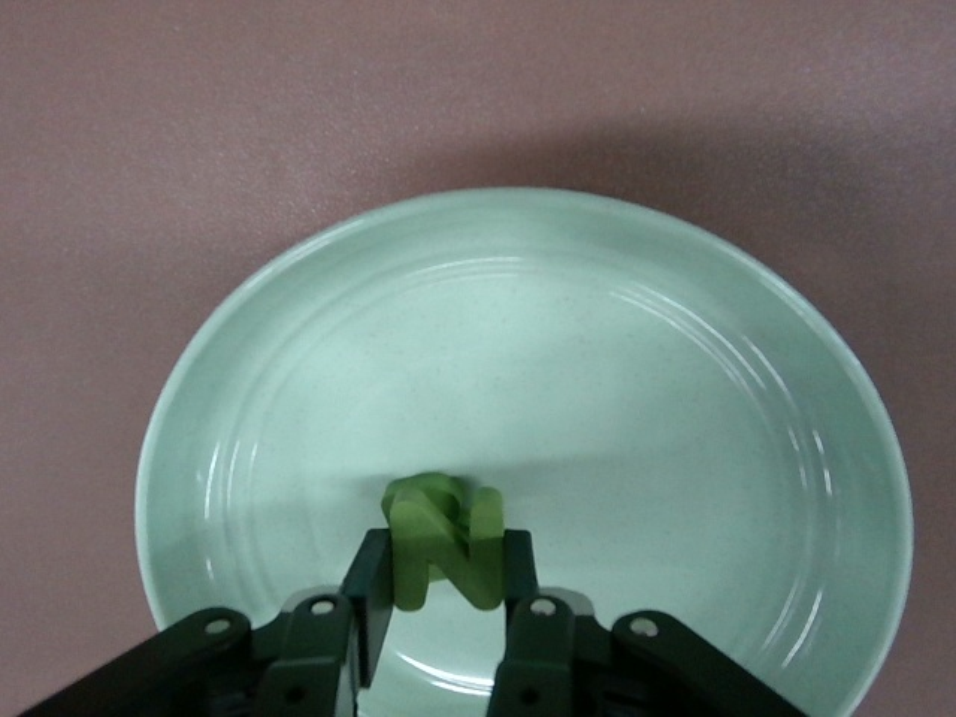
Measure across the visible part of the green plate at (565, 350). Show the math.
True span ~ 17.6 cm
Opposite edges: (169, 382), (905, 482)
Span in the image = sqrt((905 - 169)**2 + (482 - 382)**2) = 743 px
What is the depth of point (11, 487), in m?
0.18
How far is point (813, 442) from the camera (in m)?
0.15
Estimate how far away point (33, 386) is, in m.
0.17
